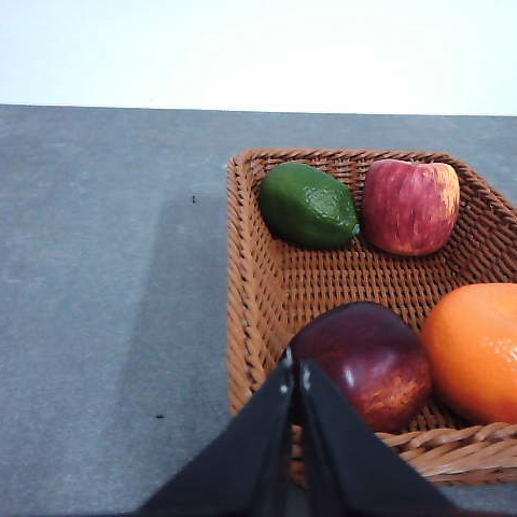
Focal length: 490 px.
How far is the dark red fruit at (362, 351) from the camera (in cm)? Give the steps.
Physical size ≈ 5.7 cm
Endpoints: (323, 315), (421, 405)
Apparent size = √((421 − 323)² + (405 − 315)²) = 133 px
Distance = focal length × physical size / apparent size = 490 × 5.7 / 133 = 21.0 cm
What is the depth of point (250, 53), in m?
0.666
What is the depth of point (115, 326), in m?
0.307
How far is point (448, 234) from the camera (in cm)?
35.4
